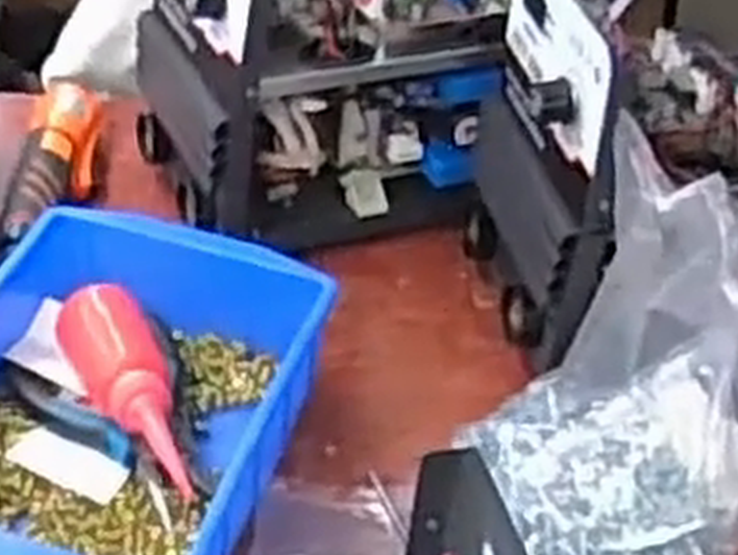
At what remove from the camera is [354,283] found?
0.904 m

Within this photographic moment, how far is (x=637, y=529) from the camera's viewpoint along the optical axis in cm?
66.1

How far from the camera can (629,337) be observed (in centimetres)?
72.8

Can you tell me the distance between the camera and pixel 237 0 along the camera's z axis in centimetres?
77.5

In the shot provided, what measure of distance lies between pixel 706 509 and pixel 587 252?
0.510 feet

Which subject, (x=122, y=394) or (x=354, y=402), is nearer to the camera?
(x=122, y=394)

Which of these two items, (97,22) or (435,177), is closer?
(435,177)

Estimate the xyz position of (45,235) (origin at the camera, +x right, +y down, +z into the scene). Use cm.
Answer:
(-18.7, -2.4, 78.1)

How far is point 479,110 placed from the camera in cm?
87.8

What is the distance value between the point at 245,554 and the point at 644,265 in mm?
246

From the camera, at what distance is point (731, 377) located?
2.162 feet

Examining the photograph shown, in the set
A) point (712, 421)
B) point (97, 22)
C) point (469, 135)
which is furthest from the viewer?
point (97, 22)

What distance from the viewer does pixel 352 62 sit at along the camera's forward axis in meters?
0.845

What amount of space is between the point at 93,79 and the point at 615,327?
640mm

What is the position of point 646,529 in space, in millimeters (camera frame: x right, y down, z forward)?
(129, 118, 662)

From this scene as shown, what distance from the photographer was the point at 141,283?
0.798m

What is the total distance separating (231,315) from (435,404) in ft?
0.420

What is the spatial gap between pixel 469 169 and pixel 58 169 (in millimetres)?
272

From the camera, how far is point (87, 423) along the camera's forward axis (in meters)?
0.717

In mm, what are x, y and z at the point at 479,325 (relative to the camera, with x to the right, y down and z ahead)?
(69, 30, 871)

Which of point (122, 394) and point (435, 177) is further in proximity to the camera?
point (435, 177)

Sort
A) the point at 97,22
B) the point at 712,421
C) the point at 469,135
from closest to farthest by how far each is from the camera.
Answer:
1. the point at 712,421
2. the point at 469,135
3. the point at 97,22

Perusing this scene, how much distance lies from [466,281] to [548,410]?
194mm
